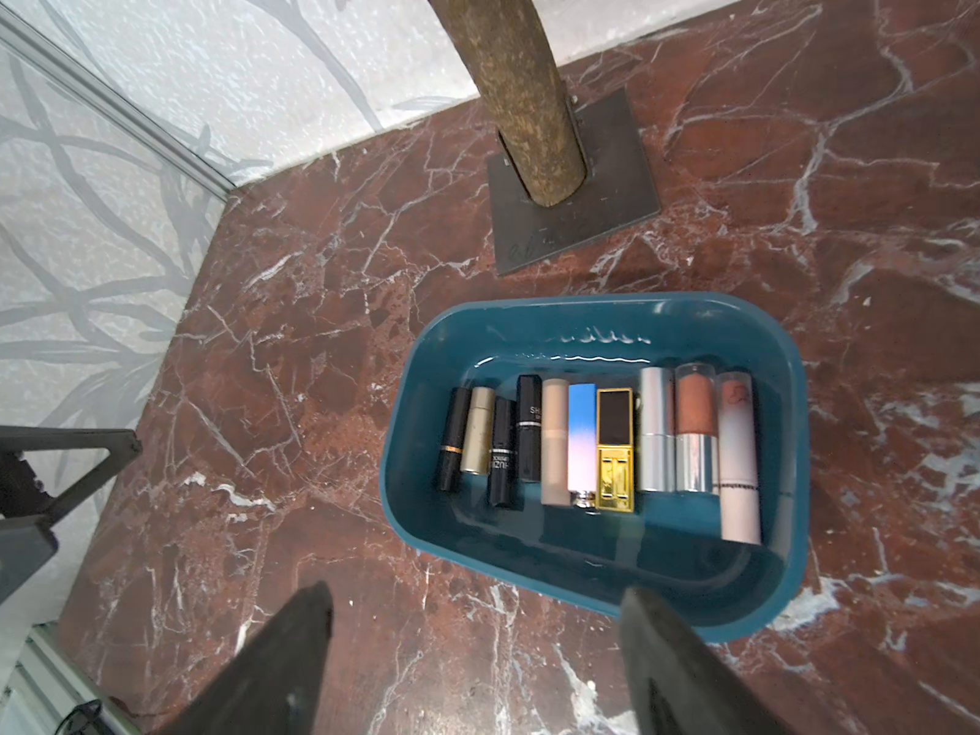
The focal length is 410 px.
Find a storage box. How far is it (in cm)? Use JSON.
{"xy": [597, 340], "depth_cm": 30.1}
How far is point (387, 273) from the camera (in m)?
0.47
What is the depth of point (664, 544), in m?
0.25
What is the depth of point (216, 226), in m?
0.75
